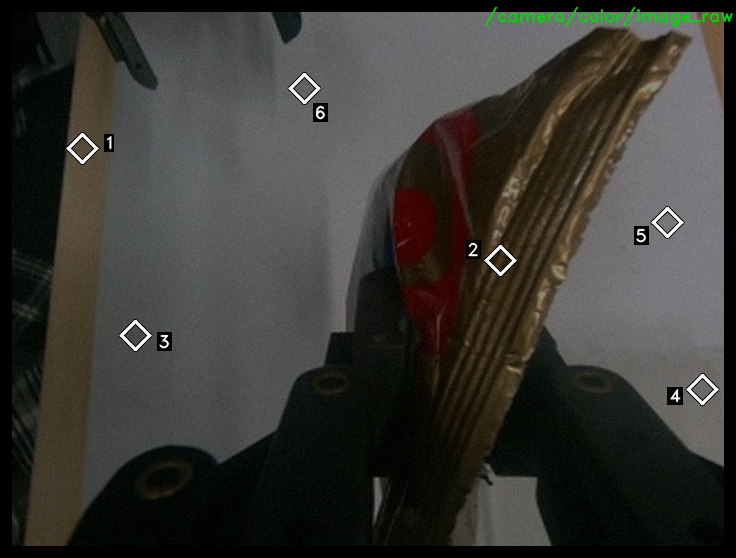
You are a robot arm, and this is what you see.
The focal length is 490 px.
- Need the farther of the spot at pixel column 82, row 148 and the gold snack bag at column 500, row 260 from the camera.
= spot at pixel column 82, row 148
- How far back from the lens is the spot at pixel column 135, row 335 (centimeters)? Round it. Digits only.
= 30
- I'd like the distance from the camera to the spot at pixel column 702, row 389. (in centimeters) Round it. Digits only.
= 30
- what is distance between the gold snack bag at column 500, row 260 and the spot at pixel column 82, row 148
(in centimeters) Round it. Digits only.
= 34
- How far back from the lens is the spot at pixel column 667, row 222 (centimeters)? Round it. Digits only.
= 38
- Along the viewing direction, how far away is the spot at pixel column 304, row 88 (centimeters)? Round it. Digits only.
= 36
